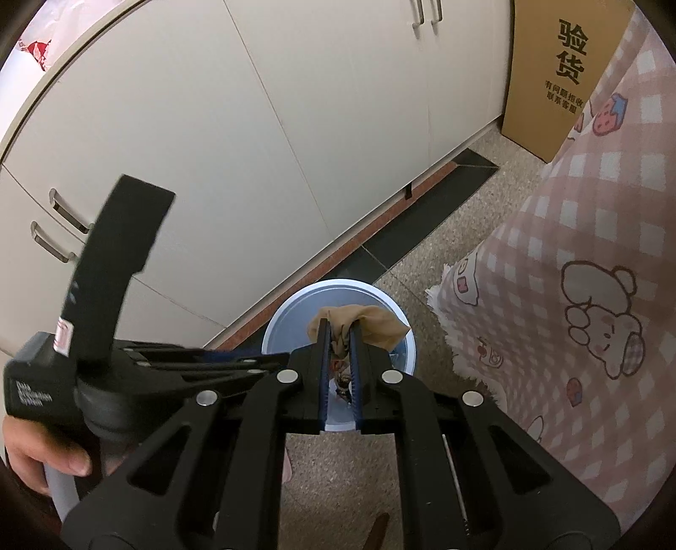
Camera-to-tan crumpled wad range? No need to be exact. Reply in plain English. It's roughly 130 millimeters from the lens.
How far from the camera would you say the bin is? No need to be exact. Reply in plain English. I'd estimate 449 millimeters.
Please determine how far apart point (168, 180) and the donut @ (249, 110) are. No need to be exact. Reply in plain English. I don't see a donut.
